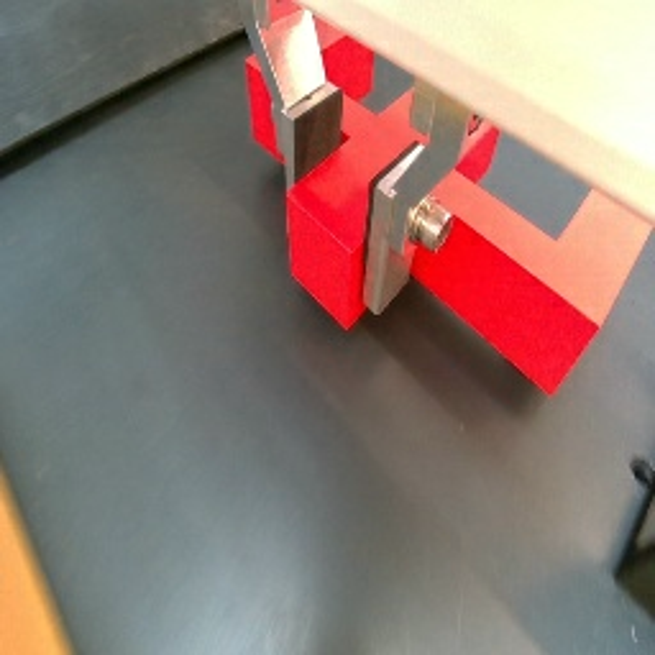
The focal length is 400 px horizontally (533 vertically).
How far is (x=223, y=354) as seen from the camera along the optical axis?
15.2 centimetres

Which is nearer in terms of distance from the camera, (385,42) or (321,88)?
(385,42)

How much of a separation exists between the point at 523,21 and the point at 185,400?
126mm

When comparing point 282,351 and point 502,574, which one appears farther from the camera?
point 282,351

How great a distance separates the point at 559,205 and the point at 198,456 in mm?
182

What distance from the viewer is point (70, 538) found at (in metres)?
0.121

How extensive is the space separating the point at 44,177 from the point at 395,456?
0.199 metres

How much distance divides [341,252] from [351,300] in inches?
0.64

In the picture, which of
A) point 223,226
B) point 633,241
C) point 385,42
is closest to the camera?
point 385,42

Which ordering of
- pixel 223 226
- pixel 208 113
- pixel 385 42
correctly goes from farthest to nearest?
pixel 208 113
pixel 223 226
pixel 385 42

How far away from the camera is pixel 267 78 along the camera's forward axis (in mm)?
134

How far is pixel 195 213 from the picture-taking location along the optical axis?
0.615ft

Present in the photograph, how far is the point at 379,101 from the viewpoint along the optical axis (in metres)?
0.230

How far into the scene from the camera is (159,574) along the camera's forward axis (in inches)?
4.59

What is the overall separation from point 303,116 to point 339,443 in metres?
0.085

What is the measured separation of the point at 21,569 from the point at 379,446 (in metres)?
0.106

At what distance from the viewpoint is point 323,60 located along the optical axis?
0.197 metres

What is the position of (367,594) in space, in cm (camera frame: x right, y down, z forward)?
(1.4, 5.7, 11.4)

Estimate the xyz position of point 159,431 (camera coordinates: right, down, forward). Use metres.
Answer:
(-0.055, 0.026, 0.137)

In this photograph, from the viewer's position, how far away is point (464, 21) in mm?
67

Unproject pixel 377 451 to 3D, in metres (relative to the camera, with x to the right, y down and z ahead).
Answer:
(0.019, 0.030, 0.134)

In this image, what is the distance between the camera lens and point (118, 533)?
0.122 meters

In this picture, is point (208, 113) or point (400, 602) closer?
point (400, 602)
